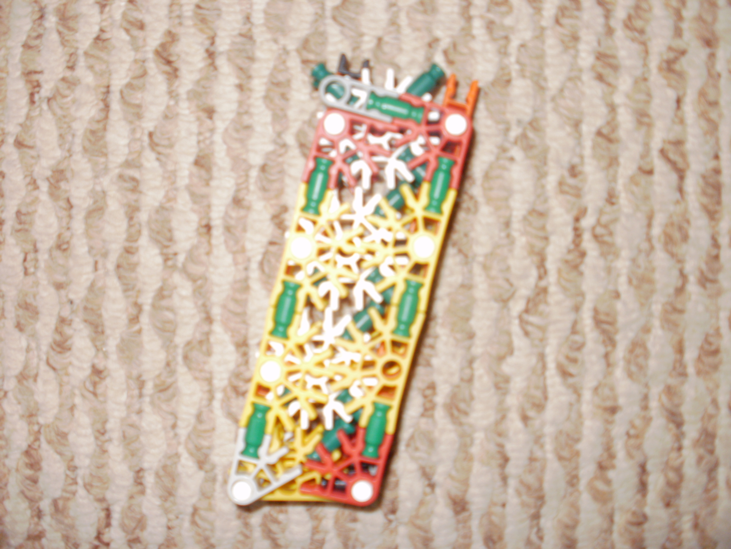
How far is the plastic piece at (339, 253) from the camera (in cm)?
23.8
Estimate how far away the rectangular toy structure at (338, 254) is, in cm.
23.8
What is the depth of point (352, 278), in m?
0.221
